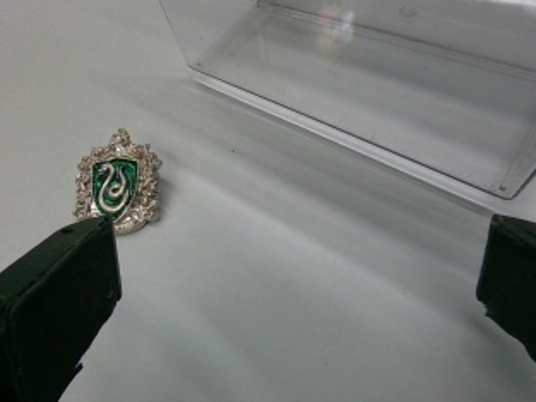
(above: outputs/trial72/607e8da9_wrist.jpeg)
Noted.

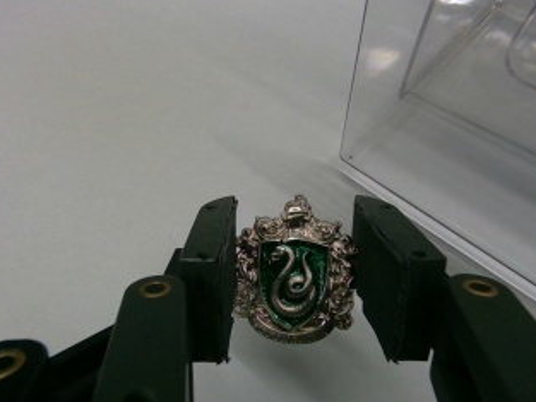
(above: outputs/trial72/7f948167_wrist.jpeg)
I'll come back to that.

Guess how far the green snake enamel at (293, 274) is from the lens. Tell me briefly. Roughly 3.2 in.
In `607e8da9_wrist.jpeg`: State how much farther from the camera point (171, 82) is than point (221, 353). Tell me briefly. 2.7 in.
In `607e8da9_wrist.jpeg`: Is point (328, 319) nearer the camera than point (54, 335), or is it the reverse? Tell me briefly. Point (54, 335).
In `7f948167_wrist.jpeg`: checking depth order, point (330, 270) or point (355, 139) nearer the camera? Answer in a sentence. I'd say point (330, 270).
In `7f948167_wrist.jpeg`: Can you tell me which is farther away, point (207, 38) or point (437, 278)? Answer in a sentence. Point (207, 38) sits farther back.
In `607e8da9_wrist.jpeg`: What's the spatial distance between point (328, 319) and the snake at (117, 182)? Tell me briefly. Around 3.4 in.
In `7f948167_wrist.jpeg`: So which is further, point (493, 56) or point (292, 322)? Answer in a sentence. Point (493, 56) is further.
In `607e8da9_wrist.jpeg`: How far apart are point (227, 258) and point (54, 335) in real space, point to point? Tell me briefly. Estimated: 2.6 in.
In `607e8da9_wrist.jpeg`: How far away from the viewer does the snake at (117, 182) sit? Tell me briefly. Approximately 5.3 in.
